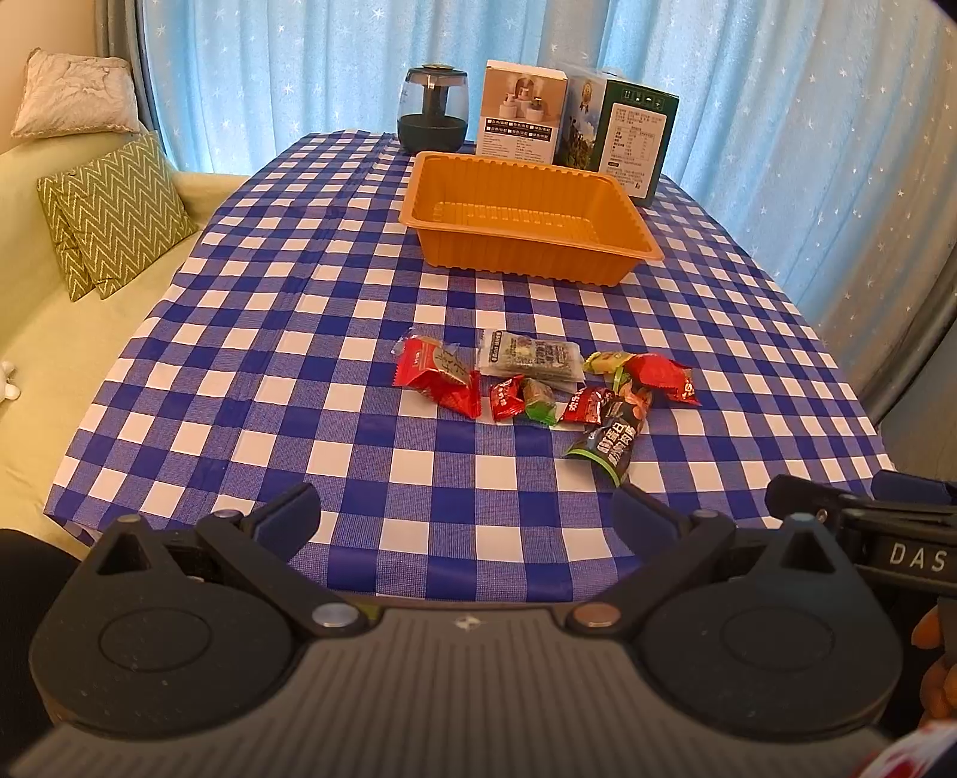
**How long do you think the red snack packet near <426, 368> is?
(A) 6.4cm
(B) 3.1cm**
A

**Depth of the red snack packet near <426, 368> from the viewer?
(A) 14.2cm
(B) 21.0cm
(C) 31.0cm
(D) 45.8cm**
C

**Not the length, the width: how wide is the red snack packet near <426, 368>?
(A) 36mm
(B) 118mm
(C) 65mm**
A

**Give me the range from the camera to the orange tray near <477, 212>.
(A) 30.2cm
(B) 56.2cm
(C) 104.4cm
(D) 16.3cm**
B

